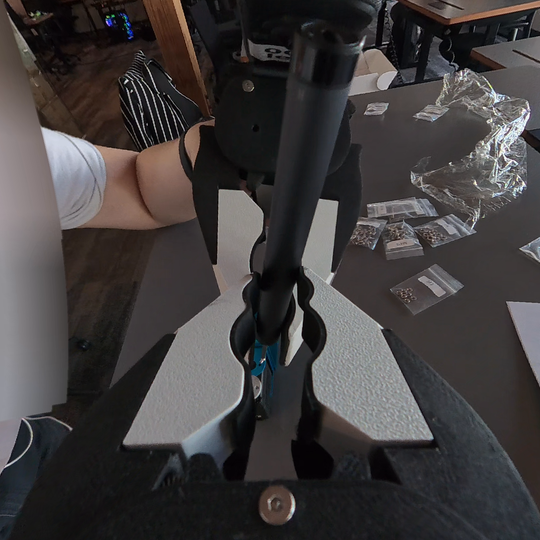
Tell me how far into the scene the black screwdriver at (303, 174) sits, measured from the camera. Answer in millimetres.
98 millimetres
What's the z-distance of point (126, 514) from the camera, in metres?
0.046 metres
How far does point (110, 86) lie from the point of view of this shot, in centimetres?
506.2 centimetres
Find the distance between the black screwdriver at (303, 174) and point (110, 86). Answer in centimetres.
621.7 centimetres
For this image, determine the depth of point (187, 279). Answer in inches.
15.0 inches
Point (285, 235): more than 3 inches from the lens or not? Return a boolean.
True
